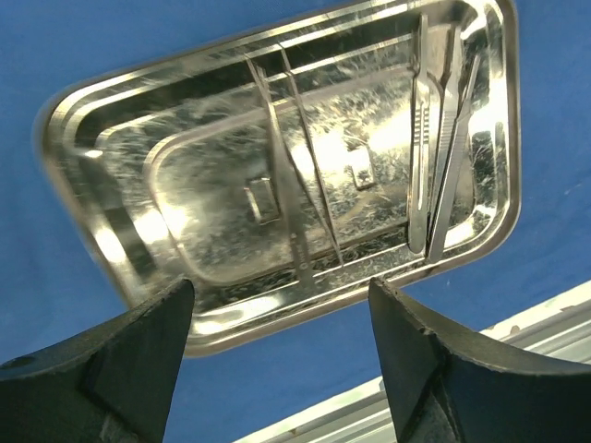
Do you need to move left to be aligned with the blue cloth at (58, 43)? -> Yes
Report the distance the blue cloth lies ahead of the fingertips along the gripper's heading. Tell me briefly. -> Still 0.085 m.
Please estimate how far the tray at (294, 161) lies ahead of the gripper tips along its pointing axis. Tell me briefly. -> I'd say 0.078 m.
How far is the tray laterally from where the fingertips are? Tell me briefly. -> Roughly 0.005 m to the right for the tray.
